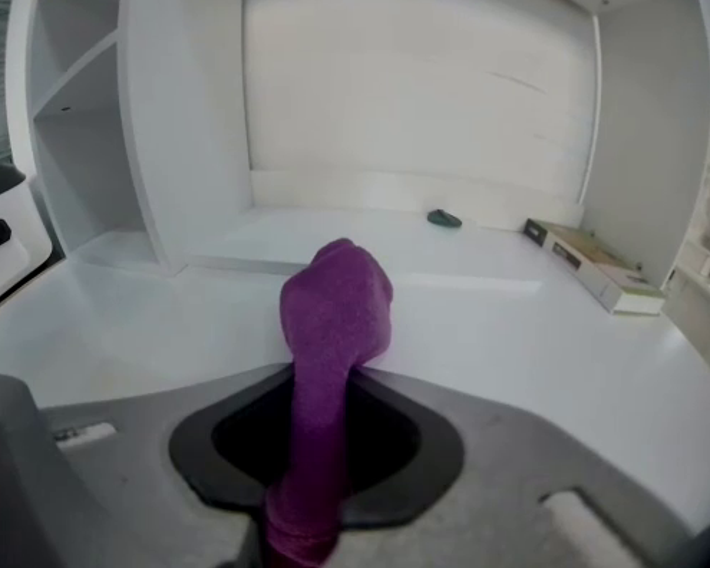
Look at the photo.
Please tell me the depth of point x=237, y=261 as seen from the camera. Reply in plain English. Estimated at 20.5 cm.
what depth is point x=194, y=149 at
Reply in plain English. Approximately 17.9 cm.
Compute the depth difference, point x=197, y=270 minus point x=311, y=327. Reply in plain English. By about 9.6 cm.
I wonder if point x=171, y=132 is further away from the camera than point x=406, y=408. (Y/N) Y.
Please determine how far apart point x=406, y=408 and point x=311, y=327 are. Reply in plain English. Best guess: 5.4 cm.
